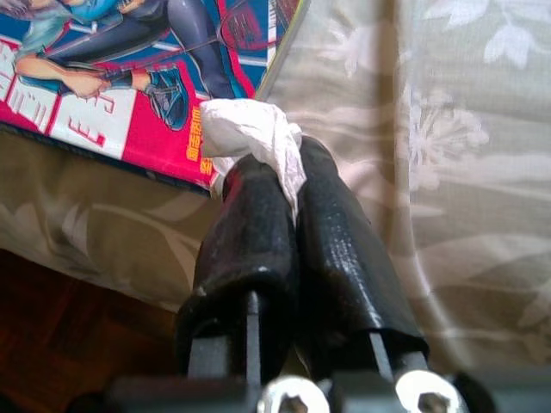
[request] Report the depth value at the surface at <491, 139>.
[reply] 168 millimeters
[request] What's the distance from my viewpoint to the surface at <380, 117>?
[reply] 182 millimeters
[request] Which one is closer up, the surface at <198, 135> or the small crumpled white tissue at <250, 129>?
[reply] The small crumpled white tissue at <250, 129>
